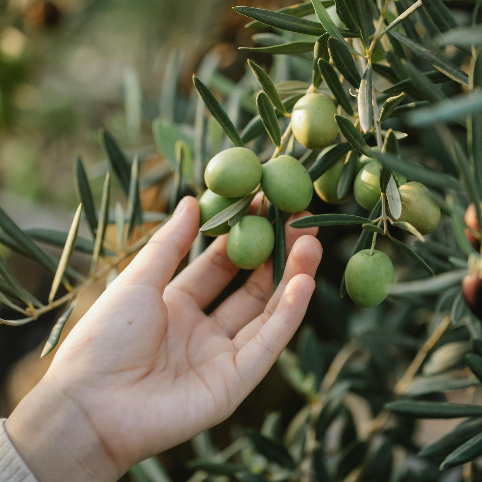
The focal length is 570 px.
Input: What would a ruler say the olive leaf at x=66, y=254 is, lengthwise?
(a) 100 mm
(b) 48 mm
Output: b
Input: Give your best guess for how wide the green olive at x=233, y=172 is.
Output: 20 mm
Input: Need to know how long the narrow green leaf at x=102, y=222 is before moving on.
(a) 50 mm
(b) 100 mm
(c) 12 mm
(d) 25 mm
Output: a
Input: Between the green olive at x=233, y=172 and the narrow green leaf at x=102, y=222, what's the distance?
(a) 80 mm
(b) 41 mm
Output: a
Input: depth of the green olive at x=233, y=172
(a) 335 mm
(b) 114 mm
(c) 163 mm
(d) 234 mm
Output: d
Input: From this vantage point, how far off is the narrow green leaf at x=102, y=222?
(a) 555 mm
(b) 277 mm
Output: b
